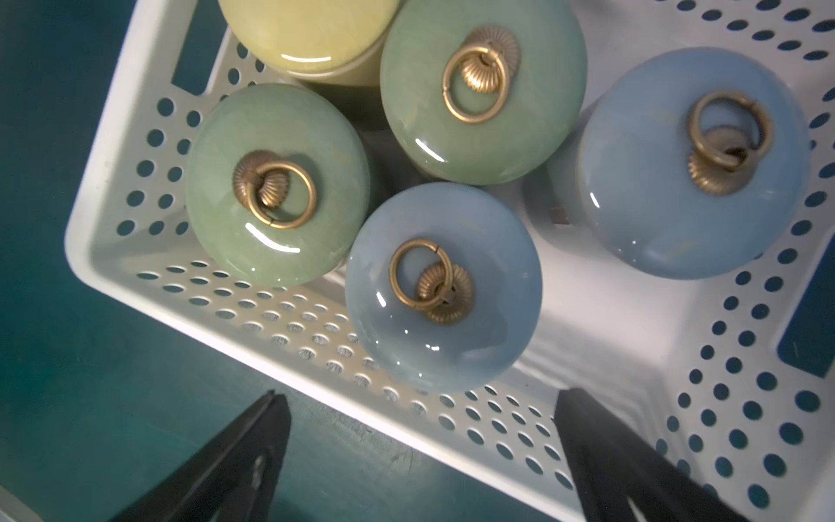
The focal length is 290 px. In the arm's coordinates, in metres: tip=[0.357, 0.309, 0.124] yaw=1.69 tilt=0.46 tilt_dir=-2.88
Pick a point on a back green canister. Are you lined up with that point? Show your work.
Back green canister: pixel (481, 90)
Where the gripper would land: (421, 389)
Error right in the picture: about 0.021 m
Error up in the picture: about 0.104 m
Picture right, in the arm's axes = (cos(yaw), sin(yaw)) = (cos(1.69), sin(1.69)) = (-0.119, 0.993)
Picture up, in the arm's axes = (-sin(yaw), cos(yaw)) = (-0.993, -0.119)
Move = error right * picture right + error up * picture up = 0.021 * (-0.119, 0.993) + 0.104 * (-0.993, -0.119) = (-0.106, 0.008) m
Goal = tip + move = (0.357, 0.309) + (-0.106, 0.008) = (0.251, 0.317) m
Length of the move = sqrt((-0.106)^2 + 0.008^2) = 0.106 m
Lined up (within 0.02 m)? 0.106 >= 0.02, so no
